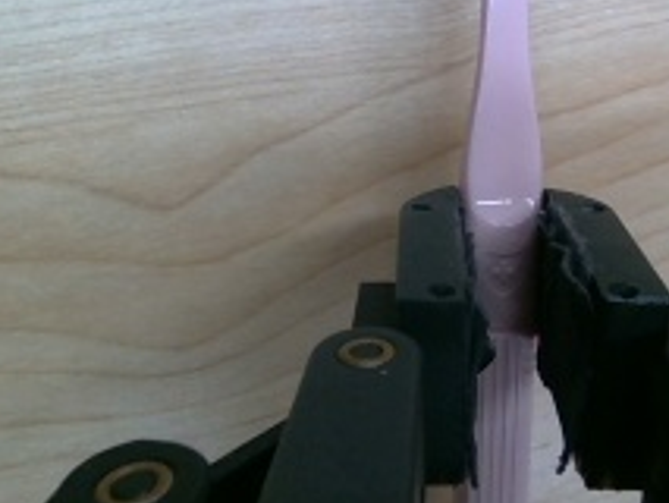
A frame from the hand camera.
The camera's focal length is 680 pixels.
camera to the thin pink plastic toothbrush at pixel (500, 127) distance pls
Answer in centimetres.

9.2

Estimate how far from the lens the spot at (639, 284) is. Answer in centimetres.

7.5

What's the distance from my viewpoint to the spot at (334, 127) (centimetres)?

11.9

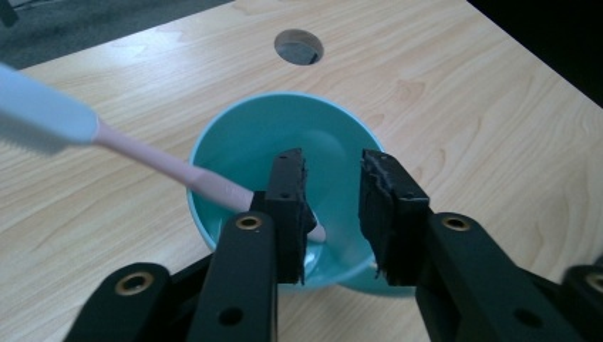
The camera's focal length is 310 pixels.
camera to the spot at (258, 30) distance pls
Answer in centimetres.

30.5

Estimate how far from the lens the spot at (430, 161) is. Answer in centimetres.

26.9

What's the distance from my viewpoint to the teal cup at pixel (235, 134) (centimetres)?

14.7

